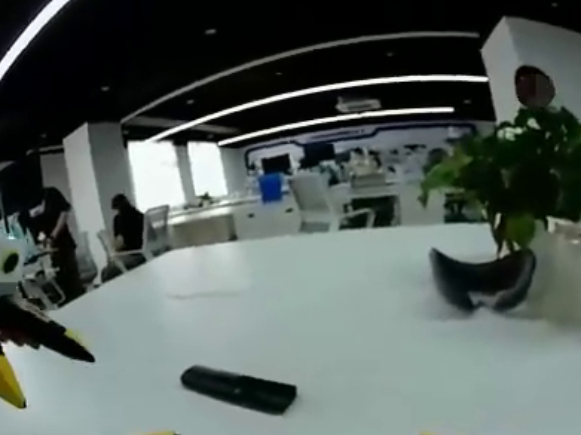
please estimate depth for the leafy plant at (529, 167)
A) 1 ft
B) 2 ft
-> A) 1 ft
how far away is the surface at (60, 251) from the leafy plant at (529, 167)
A) 13 ft
B) 9 ft
C) 19 ft
D) 27 ft
-> B) 9 ft
Give me the depth of the surface at (33, 392). Round it.
-> 1 ft.
How far does the surface at (400, 33) lie from the point of view of this shot?
A) 1 ft
B) 2 ft
C) 4 ft
D) 9 ft
-> D) 9 ft
Estimate how far from the lens the surface at (135, 83) is.
A) 2 ft
B) 5 ft
C) 10 ft
-> C) 10 ft
Which is nearer to the camera, would you say: the surface at (217, 238) or the surface at (60, 251)?
A) the surface at (217, 238)
B) the surface at (60, 251)
-> B) the surface at (60, 251)
Can you tell me which is farther away, the surface at (26, 290) or the surface at (385, 132)?
A) the surface at (385, 132)
B) the surface at (26, 290)
-> A) the surface at (385, 132)
